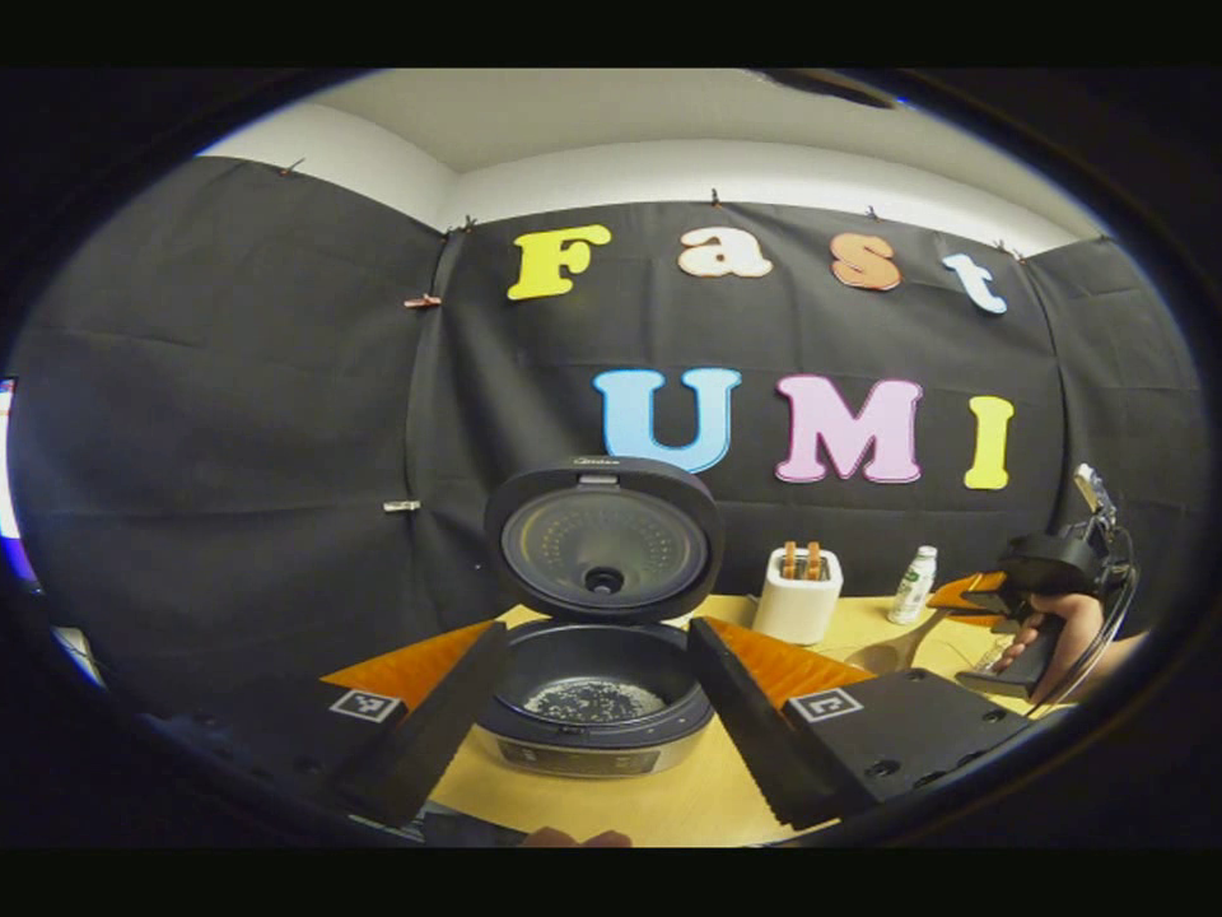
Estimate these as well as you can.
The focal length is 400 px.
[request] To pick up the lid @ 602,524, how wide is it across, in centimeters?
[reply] 24.4 cm
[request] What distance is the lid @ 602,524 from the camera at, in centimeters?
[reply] 41.5 cm
